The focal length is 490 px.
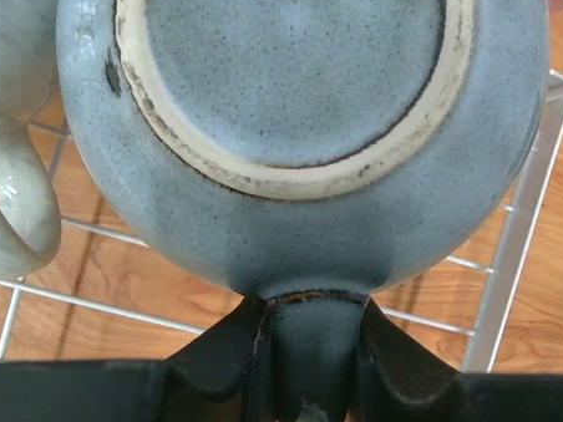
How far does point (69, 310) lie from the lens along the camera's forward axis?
210mm

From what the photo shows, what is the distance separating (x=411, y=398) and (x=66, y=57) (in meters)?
0.07

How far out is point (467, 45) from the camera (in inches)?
2.84

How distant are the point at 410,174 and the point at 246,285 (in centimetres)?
3.5

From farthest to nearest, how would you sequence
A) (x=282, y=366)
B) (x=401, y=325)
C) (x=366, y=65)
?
(x=401, y=325), (x=282, y=366), (x=366, y=65)

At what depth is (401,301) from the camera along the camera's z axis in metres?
0.23

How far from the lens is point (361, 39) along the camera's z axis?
0.07 m

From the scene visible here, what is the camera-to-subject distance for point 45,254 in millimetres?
128

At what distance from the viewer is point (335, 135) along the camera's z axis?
7.3 centimetres

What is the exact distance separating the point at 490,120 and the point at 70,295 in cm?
18.5

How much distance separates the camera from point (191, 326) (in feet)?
0.72

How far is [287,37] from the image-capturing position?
0.231ft

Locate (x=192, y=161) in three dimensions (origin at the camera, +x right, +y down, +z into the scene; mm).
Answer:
(-13, -7, 75)

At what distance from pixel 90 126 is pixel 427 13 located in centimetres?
5.4

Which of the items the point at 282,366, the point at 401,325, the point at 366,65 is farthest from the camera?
the point at 401,325

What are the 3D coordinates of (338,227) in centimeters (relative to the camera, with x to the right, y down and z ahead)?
(0.9, 0.3, 7.9)

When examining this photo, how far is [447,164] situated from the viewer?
0.08 m

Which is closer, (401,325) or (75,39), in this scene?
(75,39)

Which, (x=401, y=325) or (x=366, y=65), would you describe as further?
(x=401, y=325)

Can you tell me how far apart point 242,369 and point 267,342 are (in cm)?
2.0

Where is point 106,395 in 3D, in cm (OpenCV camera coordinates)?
(-1.3, 1.4, 3.7)

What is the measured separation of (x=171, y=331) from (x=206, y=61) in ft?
0.55
